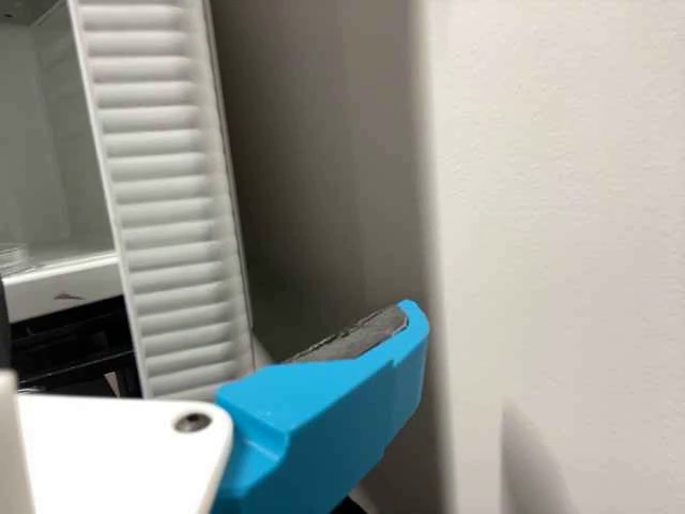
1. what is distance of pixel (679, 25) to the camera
9.1 centimetres
